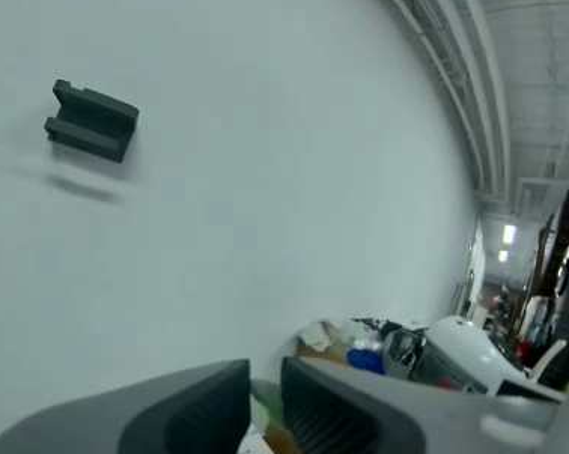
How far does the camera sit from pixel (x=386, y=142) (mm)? The camera is 1053 mm from pixel (x=386, y=142).
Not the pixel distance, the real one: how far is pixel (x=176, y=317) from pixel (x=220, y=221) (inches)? Looks like 11.3 in.
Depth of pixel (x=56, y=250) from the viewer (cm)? Its depth is about 34.7 cm.
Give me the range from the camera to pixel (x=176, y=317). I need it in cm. Its depth is about 52.9 cm.
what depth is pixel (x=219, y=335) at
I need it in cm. Approximately 61.1 cm.
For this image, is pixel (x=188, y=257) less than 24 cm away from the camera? nope
